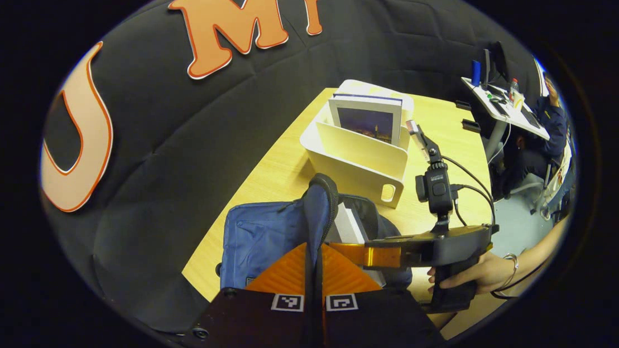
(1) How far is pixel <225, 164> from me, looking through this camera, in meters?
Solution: 0.482m
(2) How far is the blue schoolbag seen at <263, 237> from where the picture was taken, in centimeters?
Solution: 35.4cm
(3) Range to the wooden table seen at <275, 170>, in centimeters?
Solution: 59.6cm
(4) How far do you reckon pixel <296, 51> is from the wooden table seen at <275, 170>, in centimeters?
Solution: 51.6cm
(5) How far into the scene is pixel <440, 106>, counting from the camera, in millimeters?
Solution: 623mm
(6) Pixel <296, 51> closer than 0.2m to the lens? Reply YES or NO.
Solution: NO
